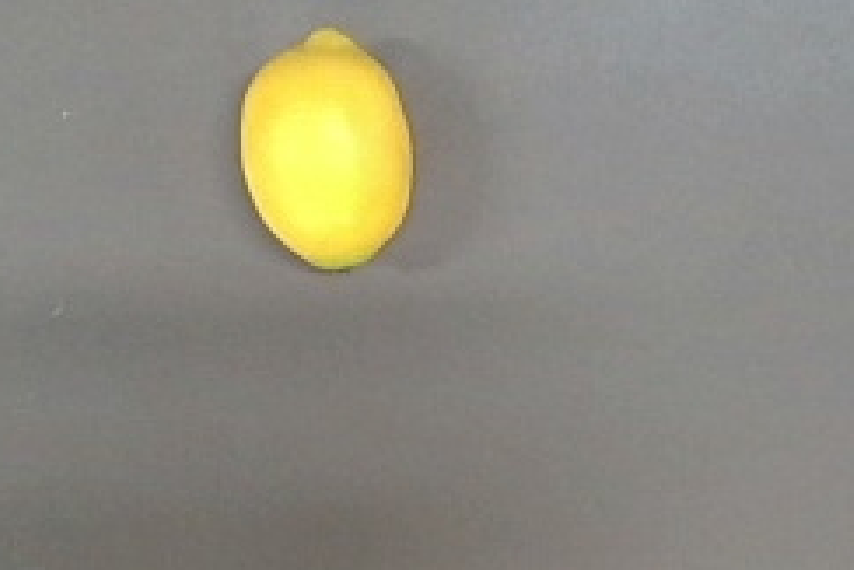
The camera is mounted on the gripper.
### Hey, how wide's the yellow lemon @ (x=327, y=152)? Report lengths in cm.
Best guess: 6.6 cm.

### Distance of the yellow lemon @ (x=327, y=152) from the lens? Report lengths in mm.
Depth: 503 mm.

